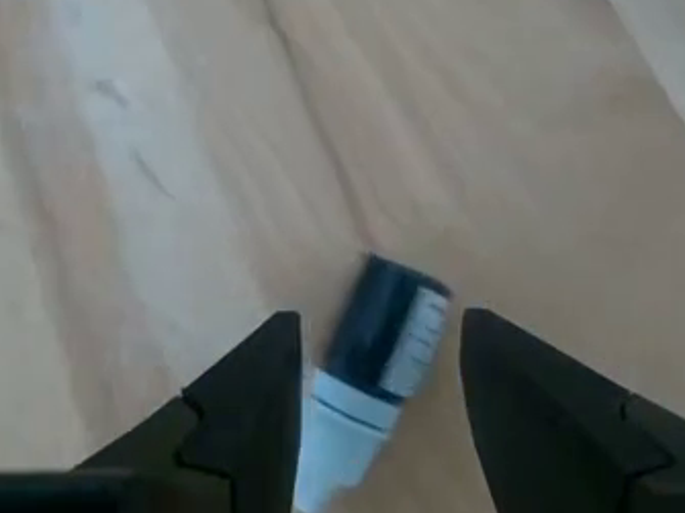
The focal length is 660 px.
The longest measurement of the tiny bottle @ <367, 381> is around 0.05 metres.
The camera is separated from the tiny bottle @ <367, 381> by 0.12 metres.
